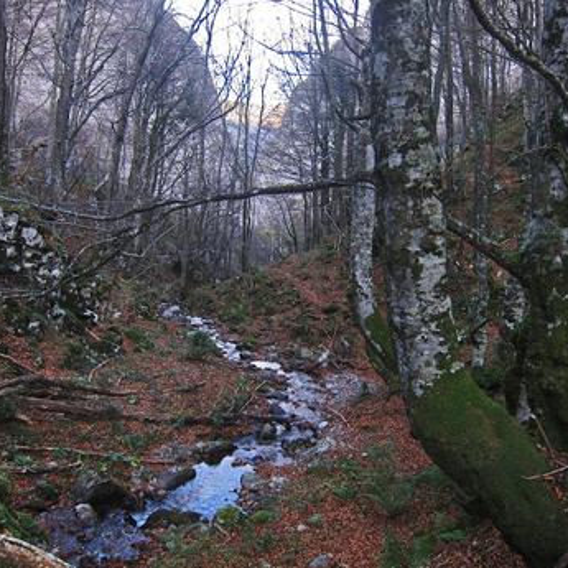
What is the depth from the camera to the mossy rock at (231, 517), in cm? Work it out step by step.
Edge pixels: (215, 522), (243, 511)
Real span across the line of sight ≈ 37.2 cm
Span in the image = sqrt((243 - 215)^2 + (522 - 511)^2) = 30 px
Focal length ≈ 560 px
Depth = focal length * real span / span in the image = 560 * 37.2 / 30 = 694.4 cm
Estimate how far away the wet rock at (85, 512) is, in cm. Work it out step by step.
Edge pixels: (74, 513), (96, 513)
Real span across the line of sight ≈ 26.4 cm
Span in the image = 96 - 74 = 22 px
Depth = focal length * real span / span in the image = 560 * 26.4 / 22 = 672.0 cm
